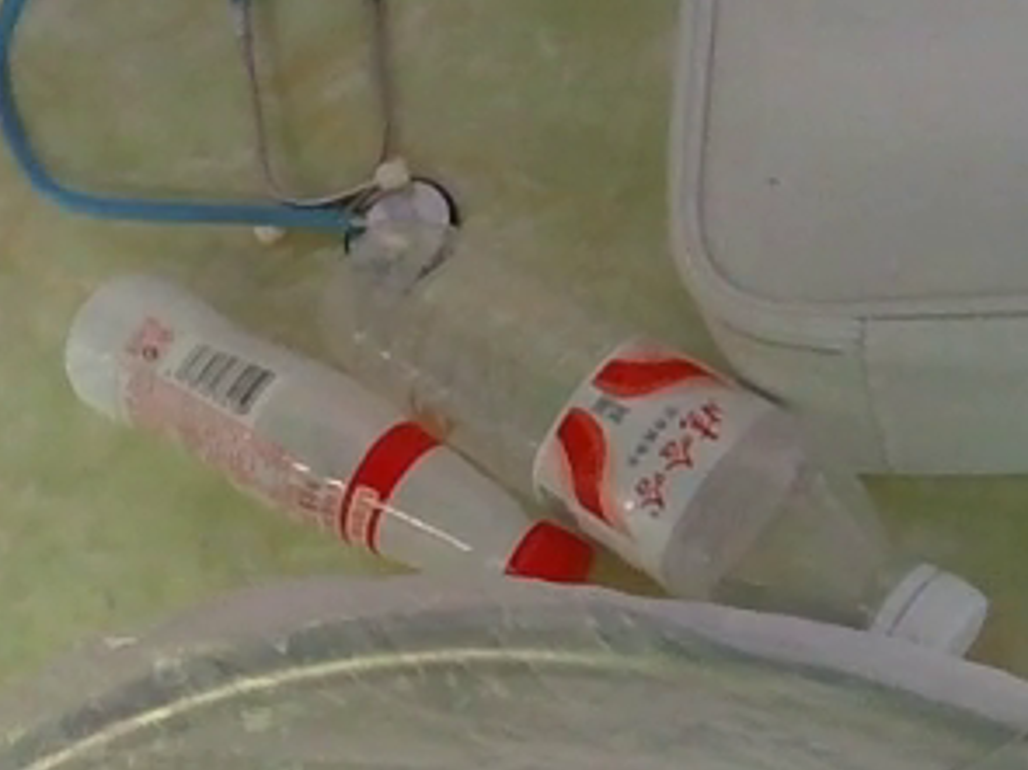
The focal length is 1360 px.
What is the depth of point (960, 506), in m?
0.40
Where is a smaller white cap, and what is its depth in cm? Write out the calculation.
Position in the image: (932, 607)
Edge pixels: (889, 593), (982, 624)
Apparent size = sqrt((982 - 889)^2 + (624 - 593)^2) = 98 px
Actual size: about 2.4 cm
Distance = focal length * actual size / apparent size = 1360 * 2.4 / 98 = 33.3 cm
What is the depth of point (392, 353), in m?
0.47
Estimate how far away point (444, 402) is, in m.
0.44
